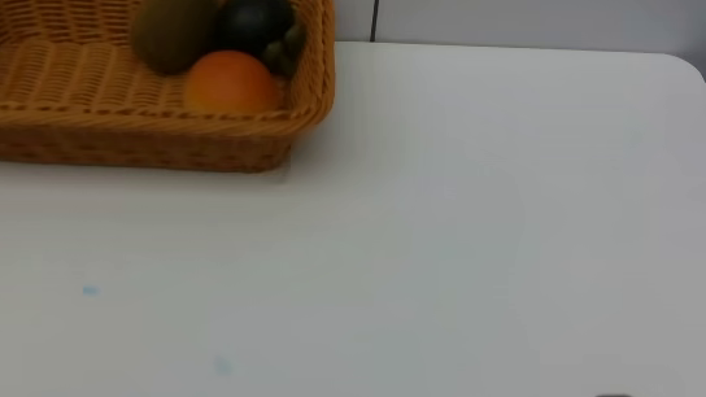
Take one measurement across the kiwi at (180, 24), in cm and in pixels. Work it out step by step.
Actual size ≈ 6.4 cm
Endpoints: (140, 4), (210, 39)
Size in pixels = sqrt((210 - 140)^2 + (39 - 4)^2) = 78 px
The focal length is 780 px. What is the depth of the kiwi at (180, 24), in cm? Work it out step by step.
Depth = focal length * actual size / size in pixels = 780 * 6.4 / 78 = 64.0 cm
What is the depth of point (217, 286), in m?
0.53
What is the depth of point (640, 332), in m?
0.51
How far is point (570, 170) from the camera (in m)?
0.61
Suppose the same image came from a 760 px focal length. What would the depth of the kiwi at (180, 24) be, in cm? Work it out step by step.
Depth = focal length * actual size / size in pixels = 760 * 6.4 / 78 = 62.4 cm
